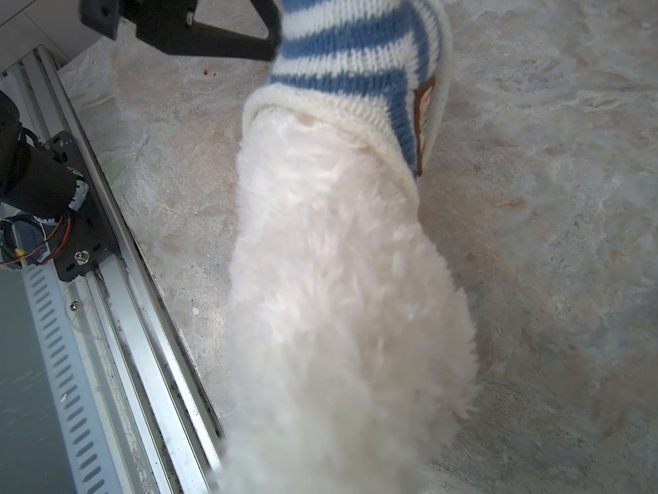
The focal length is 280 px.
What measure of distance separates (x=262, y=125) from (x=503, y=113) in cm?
26.9

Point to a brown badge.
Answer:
(422, 114)

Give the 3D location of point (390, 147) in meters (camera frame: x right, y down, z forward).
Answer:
(0.024, -0.038, 0.119)

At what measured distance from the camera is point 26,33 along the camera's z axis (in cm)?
43.0

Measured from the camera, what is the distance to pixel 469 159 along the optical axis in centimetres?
28.4

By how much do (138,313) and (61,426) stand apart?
0.119 metres

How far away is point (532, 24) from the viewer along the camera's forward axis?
1.069 ft

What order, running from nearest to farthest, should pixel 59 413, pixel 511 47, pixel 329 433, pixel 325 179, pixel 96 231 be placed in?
pixel 329 433 → pixel 325 179 → pixel 59 413 → pixel 96 231 → pixel 511 47

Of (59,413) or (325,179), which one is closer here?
(325,179)

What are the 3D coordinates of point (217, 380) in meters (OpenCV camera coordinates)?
(-0.104, 0.116, 0.243)

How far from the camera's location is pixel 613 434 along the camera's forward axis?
7.98 inches

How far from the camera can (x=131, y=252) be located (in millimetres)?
298

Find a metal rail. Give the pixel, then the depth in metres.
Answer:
(120, 299), 0.280 metres

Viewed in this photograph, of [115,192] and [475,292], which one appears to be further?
[115,192]

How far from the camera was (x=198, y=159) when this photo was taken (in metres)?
0.329

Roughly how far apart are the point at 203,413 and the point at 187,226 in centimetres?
18.1

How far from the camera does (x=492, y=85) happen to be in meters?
0.308

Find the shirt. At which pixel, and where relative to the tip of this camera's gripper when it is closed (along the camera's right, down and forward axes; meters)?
(354, 46), offset (0.018, -0.132, 0.028)

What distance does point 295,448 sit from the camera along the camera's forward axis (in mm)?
75

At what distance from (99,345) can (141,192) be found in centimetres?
16.8
